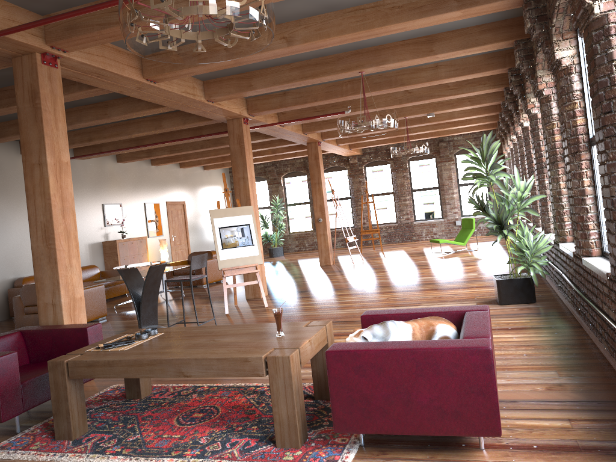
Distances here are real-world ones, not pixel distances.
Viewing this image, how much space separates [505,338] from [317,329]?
2.21 m

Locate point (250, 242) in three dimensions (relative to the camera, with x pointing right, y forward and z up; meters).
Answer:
(-0.89, 8.28, -0.57)

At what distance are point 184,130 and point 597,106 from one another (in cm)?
878

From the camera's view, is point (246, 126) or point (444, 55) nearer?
point (444, 55)

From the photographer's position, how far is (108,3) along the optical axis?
3894 millimetres

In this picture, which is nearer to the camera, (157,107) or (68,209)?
(68,209)

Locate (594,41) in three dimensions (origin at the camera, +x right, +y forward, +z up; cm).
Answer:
(186, 346, 107)

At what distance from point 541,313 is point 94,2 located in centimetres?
540

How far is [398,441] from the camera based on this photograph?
3.04 metres

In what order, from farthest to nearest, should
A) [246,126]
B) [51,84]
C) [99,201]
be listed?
[99,201], [246,126], [51,84]

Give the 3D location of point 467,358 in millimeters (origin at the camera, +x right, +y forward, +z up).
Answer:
(794, 2649, -755)

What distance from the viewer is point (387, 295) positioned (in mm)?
7975

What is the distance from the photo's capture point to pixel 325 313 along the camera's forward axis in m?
7.10

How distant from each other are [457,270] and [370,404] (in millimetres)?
7419

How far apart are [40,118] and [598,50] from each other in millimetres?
4552

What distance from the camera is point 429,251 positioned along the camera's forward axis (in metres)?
14.1

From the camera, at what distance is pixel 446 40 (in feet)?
21.6

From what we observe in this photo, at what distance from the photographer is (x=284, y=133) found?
1126cm

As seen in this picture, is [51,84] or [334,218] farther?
[334,218]

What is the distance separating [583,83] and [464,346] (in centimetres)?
312

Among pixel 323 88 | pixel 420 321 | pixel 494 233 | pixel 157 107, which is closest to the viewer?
pixel 420 321

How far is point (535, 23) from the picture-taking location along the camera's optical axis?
4926 millimetres

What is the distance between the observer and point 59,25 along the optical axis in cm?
478
